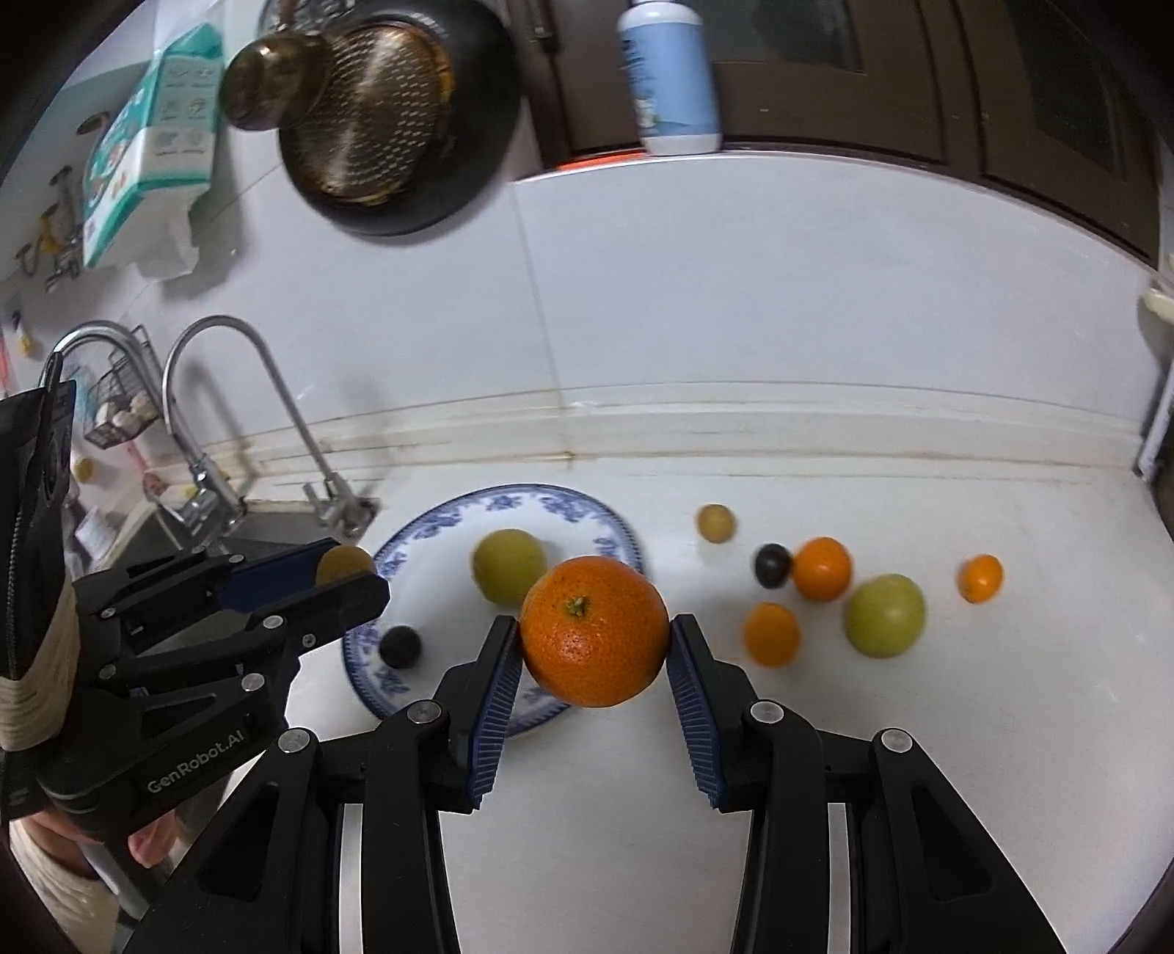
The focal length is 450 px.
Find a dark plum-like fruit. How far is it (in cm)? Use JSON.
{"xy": [773, 566], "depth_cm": 26.0}
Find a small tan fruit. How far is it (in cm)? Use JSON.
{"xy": [716, 522], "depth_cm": 29.6}
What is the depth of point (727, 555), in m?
0.298
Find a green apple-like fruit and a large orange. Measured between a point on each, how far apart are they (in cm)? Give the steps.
Green apple-like fruit: at (885, 615), depth ≈ 19.9 cm
Large orange: at (595, 630), depth ≈ 10.3 cm
Gap in the image plane ≈ 15.7 cm
Depth gap = 19.9 − 10.3 = 9.6 cm
Distance = √(gap in the image plane² + depth gap²) = √(15.7² + 9.6²) = 18.4 cm
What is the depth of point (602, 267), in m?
0.306
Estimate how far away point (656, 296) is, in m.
0.315
